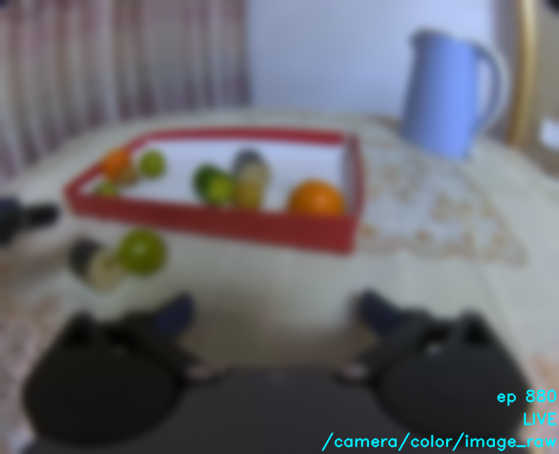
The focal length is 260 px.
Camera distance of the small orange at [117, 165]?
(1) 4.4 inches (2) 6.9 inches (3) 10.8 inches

3

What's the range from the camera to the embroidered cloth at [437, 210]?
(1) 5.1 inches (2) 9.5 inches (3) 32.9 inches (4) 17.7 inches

2

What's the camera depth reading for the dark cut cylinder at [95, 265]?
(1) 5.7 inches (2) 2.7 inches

1

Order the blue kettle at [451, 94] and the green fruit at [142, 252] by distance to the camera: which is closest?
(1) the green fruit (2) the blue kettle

1

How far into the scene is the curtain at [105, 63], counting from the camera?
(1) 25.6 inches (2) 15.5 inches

1

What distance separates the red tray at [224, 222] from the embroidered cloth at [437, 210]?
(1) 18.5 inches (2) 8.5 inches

2

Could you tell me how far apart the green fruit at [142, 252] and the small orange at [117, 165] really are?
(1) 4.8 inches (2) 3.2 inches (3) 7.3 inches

3

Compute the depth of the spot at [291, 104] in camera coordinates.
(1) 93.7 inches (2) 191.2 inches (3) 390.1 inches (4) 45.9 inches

4

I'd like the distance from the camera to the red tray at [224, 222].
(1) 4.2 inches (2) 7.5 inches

2

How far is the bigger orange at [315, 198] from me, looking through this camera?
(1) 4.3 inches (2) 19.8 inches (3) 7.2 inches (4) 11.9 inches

3

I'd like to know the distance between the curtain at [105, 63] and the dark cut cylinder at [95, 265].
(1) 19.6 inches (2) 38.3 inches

2

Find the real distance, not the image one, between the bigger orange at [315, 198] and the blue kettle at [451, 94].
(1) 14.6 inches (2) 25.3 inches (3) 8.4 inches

1

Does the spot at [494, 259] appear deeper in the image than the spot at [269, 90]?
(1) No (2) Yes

1

